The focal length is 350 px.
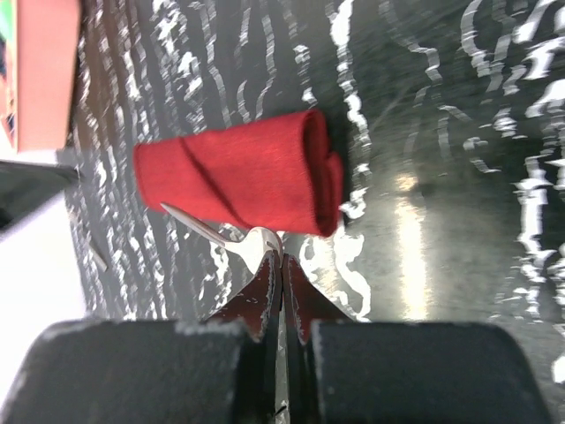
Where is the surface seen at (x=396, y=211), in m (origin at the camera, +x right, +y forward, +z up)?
(0.074, 0.231, 0.003)

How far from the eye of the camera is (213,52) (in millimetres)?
329

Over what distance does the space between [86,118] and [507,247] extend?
2.029 feet

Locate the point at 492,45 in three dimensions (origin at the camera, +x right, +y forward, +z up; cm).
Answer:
(10.8, 17.9, 8.9)

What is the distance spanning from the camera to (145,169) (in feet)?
1.284

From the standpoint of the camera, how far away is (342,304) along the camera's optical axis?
10.91 inches

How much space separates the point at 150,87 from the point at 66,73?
24.7 centimetres

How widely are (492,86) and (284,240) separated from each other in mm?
192

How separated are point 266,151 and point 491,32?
0.516ft

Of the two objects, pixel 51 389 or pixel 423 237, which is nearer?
pixel 51 389

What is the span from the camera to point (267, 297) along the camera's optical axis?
0.096m

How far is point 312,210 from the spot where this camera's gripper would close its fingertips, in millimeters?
98

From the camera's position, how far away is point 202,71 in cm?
34.4

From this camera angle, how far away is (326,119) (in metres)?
0.256

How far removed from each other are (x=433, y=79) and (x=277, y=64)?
12.8 cm

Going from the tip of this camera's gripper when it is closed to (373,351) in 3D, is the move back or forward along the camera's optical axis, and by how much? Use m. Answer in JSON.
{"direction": "back", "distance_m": 0.118}

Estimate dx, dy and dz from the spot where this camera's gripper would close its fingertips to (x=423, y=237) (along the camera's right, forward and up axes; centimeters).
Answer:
(9.0, 7.3, 0.6)

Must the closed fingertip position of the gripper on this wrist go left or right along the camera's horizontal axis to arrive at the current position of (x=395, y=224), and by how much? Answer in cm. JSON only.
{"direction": "right", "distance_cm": 7.6}

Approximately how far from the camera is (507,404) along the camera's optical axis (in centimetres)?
2.9

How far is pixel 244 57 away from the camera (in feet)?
0.989

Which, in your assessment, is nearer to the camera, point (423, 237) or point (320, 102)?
point (423, 237)

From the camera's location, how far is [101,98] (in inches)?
20.37

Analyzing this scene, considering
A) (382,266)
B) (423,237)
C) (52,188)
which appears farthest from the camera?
(52,188)

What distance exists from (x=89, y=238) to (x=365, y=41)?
0.641 m

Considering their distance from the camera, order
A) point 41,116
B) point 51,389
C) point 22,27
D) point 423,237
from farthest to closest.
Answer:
point 41,116
point 22,27
point 423,237
point 51,389

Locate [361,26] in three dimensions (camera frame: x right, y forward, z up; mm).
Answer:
(49, 225, 124)

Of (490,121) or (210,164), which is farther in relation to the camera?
(210,164)
